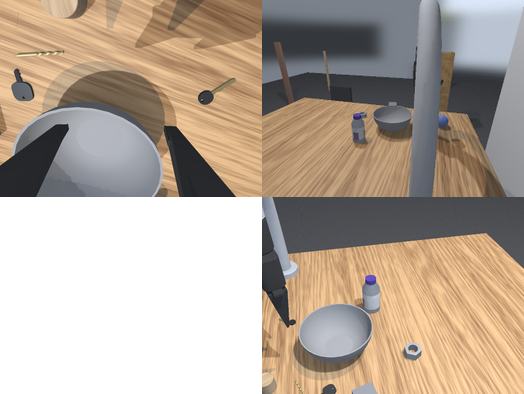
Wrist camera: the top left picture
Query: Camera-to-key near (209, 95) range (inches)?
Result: 9.0 inches
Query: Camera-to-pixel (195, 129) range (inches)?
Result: 10.1 inches
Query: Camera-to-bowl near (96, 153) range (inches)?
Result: 10.9 inches
